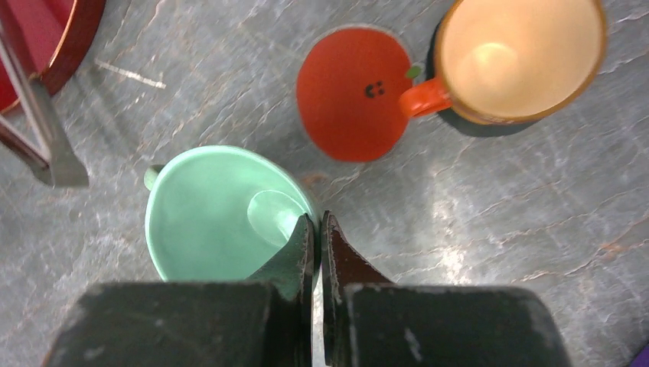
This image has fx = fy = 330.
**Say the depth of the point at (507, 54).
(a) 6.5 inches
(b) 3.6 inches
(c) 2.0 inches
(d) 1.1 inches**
a

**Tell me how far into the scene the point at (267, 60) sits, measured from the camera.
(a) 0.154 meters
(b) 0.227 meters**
b

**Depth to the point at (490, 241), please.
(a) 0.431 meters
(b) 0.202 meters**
b

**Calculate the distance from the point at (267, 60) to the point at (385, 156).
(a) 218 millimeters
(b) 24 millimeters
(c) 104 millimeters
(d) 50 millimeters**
c

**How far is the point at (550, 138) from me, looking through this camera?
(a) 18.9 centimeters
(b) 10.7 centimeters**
a

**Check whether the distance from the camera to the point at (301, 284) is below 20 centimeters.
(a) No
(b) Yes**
b

